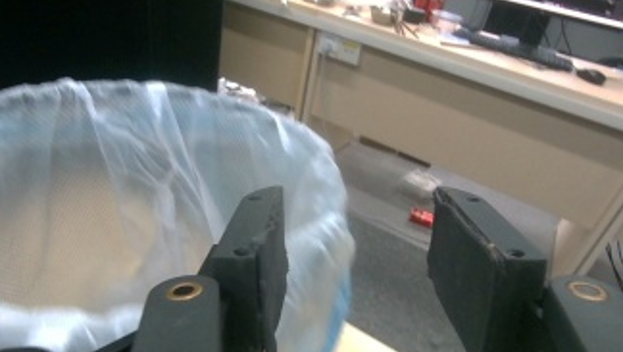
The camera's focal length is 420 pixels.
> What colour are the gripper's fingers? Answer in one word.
Black
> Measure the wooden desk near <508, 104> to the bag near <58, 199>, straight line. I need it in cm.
133 cm.
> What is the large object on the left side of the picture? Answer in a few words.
A bin with a plastic liner
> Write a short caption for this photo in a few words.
Robot gripper beside a lined bin in an office
